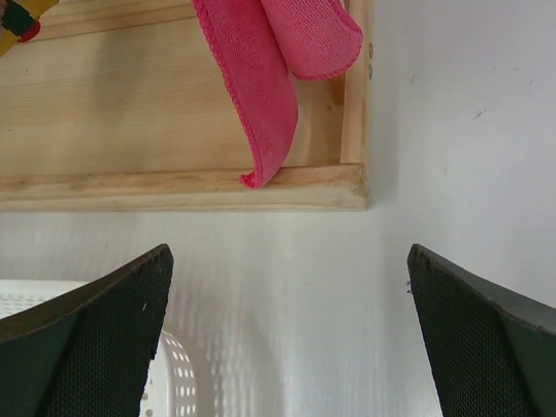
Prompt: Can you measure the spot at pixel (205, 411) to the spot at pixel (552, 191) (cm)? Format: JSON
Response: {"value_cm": 29.0}

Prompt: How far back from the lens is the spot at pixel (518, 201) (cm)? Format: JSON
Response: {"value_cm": 27.8}

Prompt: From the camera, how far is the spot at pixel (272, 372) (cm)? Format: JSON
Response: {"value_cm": 28.9}

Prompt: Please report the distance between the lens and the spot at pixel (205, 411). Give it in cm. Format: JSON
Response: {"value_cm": 29.3}

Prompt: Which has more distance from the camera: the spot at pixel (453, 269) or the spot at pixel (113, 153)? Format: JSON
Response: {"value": "spot at pixel (113, 153)"}

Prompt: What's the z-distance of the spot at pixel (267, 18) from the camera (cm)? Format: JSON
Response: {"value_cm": 19.3}

